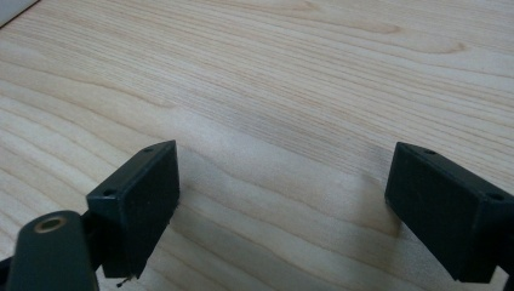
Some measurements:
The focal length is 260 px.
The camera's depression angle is 63°.
